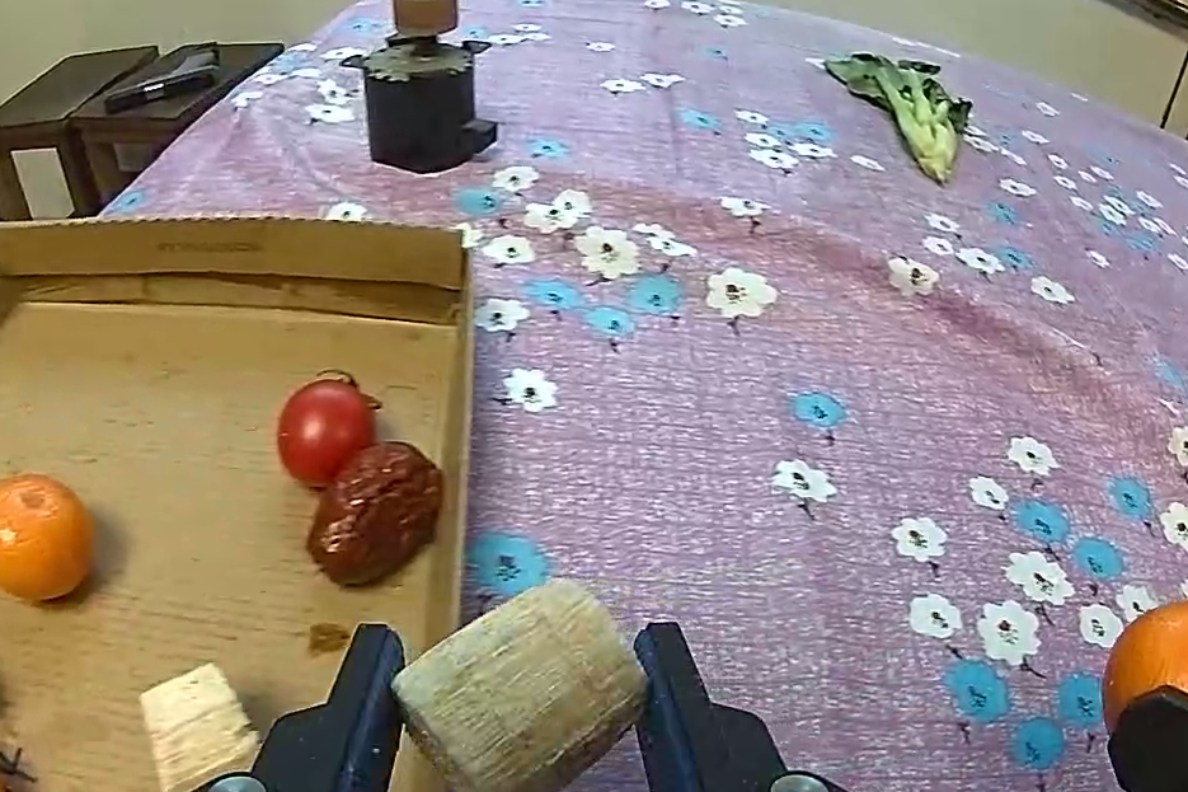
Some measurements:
To carry something from the tomato at <324, 434> over to the pale cylindrical chunk at <517, 713>, which direction in the camera image does the arm travel, right or left?

right

Between the green leafy vegetable at <905, 113> and the image centre, which has the smaller pixel x-coordinate, the object or the centre?

the centre

If the tomato at <324, 434> shifted slightly right in the frame, would the horizontal distance between the tomato at <324, 434> and the pale cylindrical chunk at <517, 713> shrink?

yes

With x growing to the right, is centre_x minus the cardboard tray at <222, 240>'s x greater than zero?

yes

